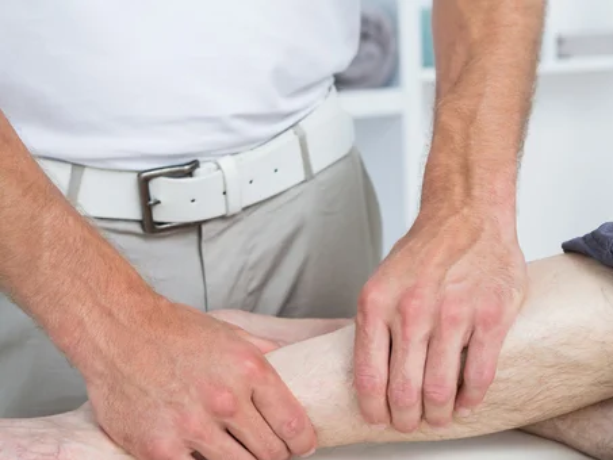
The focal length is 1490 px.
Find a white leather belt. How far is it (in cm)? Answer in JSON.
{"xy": [209, 177], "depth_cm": 111.4}
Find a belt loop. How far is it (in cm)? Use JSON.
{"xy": [232, 184], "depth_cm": 112.6}
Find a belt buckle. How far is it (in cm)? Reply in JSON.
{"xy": [154, 202], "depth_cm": 110.6}
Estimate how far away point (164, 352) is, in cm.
92.8
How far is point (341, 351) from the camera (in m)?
0.98
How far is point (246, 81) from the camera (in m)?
1.13
